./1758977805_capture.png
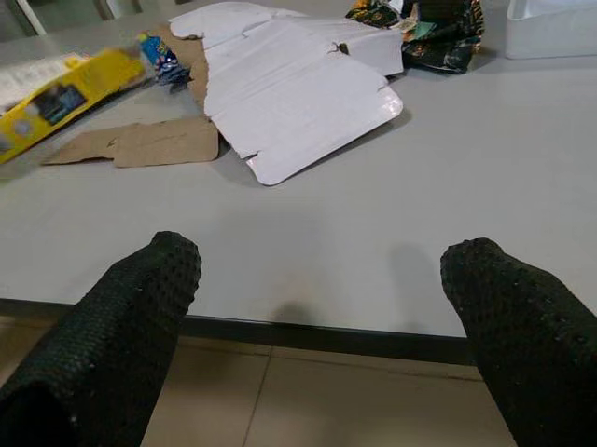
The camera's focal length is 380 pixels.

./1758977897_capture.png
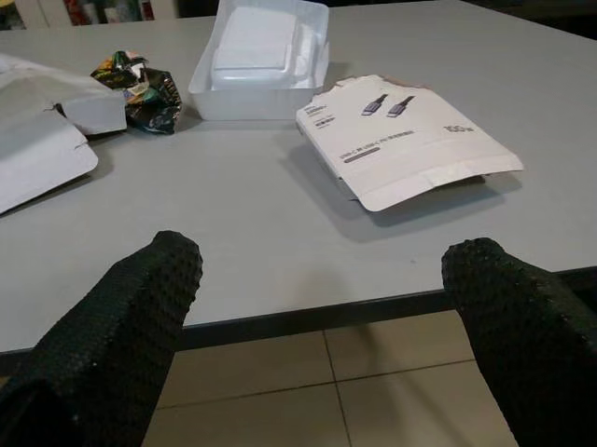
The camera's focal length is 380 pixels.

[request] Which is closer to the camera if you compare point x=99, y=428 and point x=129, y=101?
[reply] Point x=99, y=428.
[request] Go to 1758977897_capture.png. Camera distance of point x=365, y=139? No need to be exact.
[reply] 22 cm.
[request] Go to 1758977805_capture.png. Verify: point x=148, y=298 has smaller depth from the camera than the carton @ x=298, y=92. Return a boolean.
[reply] True
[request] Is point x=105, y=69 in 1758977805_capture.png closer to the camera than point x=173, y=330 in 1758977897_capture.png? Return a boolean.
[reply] False
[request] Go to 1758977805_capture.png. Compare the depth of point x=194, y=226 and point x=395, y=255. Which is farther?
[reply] Point x=194, y=226.
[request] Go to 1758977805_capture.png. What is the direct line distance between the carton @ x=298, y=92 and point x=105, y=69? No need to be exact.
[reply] 22 cm.
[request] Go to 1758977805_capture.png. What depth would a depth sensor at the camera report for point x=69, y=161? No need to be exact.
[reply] 27 cm.
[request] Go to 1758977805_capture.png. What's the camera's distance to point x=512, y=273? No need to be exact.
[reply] 7 cm.
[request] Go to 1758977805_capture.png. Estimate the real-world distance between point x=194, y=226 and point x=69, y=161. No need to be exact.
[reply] 15 cm.
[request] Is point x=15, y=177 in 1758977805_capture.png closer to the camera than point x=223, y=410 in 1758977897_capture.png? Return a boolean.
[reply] True
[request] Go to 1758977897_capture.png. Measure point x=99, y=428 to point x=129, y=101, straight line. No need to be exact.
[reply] 30 cm.
